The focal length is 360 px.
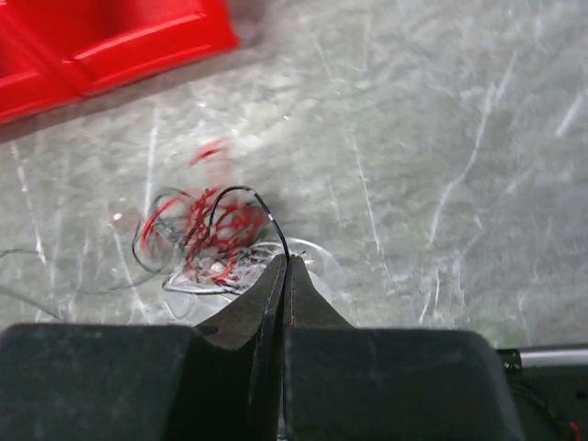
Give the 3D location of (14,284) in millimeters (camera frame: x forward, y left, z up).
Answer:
(328, 264, -60)

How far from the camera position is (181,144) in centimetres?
27.2

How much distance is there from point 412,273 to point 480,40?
0.155 m

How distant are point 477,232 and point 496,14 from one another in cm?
13.6

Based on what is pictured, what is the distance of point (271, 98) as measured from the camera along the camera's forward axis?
9.97 inches

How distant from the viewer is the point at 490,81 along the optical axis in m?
0.224

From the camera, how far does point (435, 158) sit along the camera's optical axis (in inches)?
9.36

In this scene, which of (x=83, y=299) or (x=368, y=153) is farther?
(x=83, y=299)

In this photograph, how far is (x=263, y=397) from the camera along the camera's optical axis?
0.060m

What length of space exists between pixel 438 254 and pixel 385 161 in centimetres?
7.4

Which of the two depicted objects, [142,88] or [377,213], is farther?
[142,88]

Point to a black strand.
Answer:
(241, 189)

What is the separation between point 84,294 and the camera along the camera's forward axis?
12.33 inches

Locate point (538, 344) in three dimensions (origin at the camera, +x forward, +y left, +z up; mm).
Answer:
(243, -162, -85)

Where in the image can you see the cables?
(207,234)

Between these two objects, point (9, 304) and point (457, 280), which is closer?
point (457, 280)

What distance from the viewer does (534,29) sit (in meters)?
0.215

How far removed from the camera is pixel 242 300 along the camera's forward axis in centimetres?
9.5

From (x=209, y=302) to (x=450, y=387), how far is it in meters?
0.278
